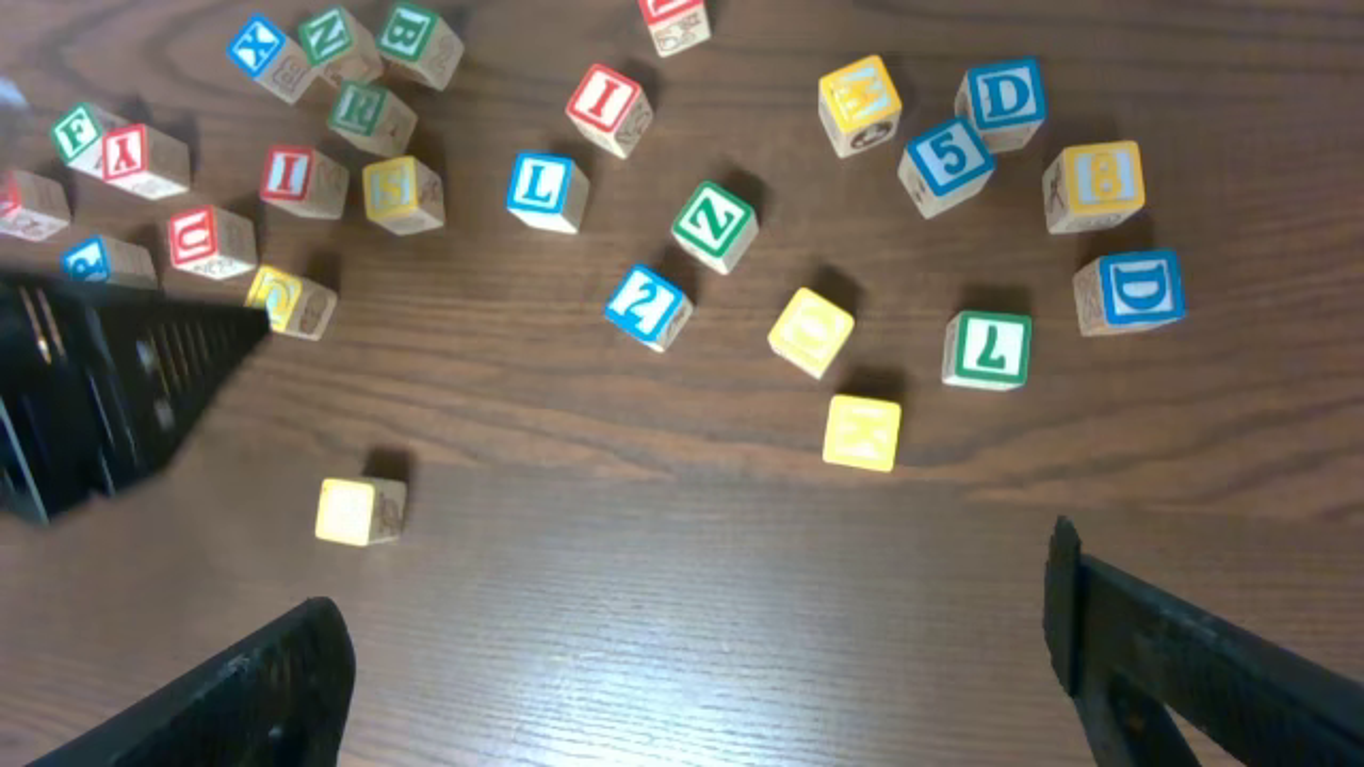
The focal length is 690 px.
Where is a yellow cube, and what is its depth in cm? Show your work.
Pixel: (859, 435)
Opposite edges: (857, 468), (867, 398)
Span in pixels = √((867 − 857)² + (468 − 398)²) = 71 px
Real span ≈ 3.1 cm
Distance = focal length × real span / span in pixels = 690 × 3.1 / 71 = 30.1 cm
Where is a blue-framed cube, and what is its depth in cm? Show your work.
Pixel: (646, 307)
Opposite edges: (631, 335), (666, 282)
Span in pixels = √((666 − 631)² + (335 − 282)²) = 64 px
Real span ≈ 3.0 cm
Distance = focal length × real span / span in pixels = 690 × 3.0 / 64 = 32.3 cm
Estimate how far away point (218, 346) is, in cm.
26.4
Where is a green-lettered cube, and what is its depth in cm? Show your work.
Pixel: (717, 222)
Opposite edges: (697, 256), (736, 198)
Span in pixels = √((736 − 697)² + (256 − 198)²) = 70 px
Real span ≈ 3.3 cm
Distance = focal length × real span / span in pixels = 690 × 3.3 / 70 = 32.5 cm
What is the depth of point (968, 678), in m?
0.316
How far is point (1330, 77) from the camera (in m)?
0.315
